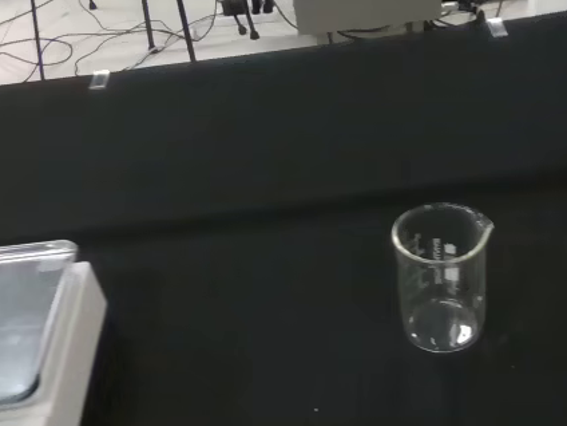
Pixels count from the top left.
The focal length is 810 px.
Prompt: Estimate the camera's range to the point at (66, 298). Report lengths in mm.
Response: 623 millimeters

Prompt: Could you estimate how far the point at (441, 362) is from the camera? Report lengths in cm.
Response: 60.5 centimeters

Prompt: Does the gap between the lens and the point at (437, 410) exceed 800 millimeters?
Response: no

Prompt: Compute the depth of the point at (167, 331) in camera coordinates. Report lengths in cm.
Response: 66.9 centimeters

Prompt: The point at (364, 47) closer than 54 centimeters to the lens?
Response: no

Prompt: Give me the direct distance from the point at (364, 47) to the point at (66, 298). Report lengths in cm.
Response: 54.6 centimeters

